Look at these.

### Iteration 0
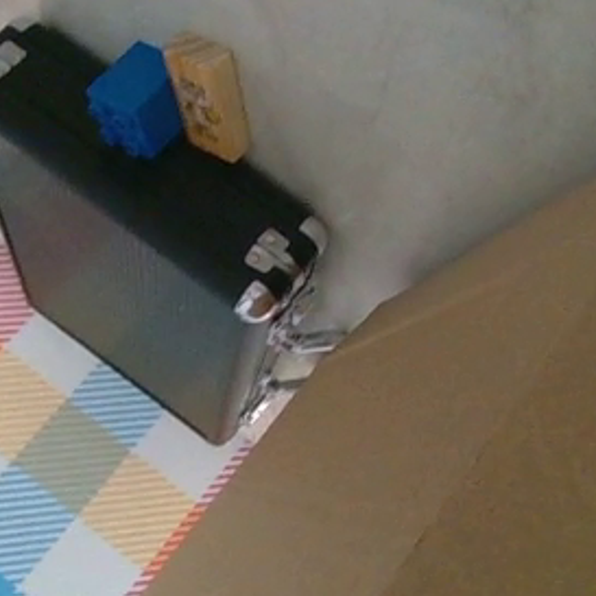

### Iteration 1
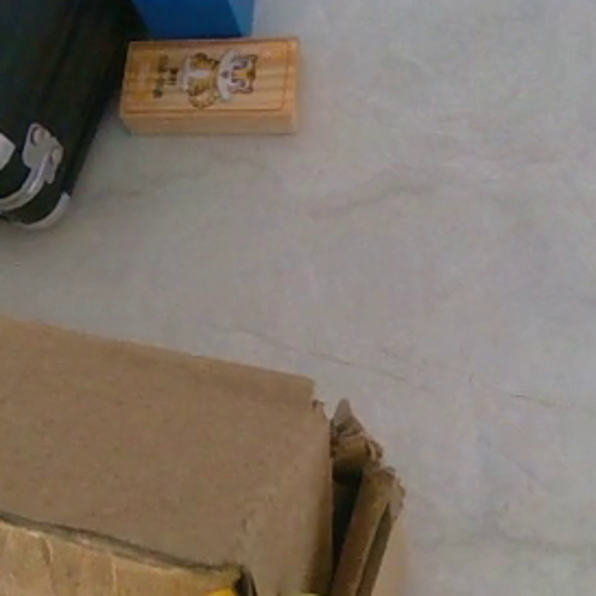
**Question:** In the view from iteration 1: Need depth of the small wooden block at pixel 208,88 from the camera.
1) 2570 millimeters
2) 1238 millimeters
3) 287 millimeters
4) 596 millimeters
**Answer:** 3)

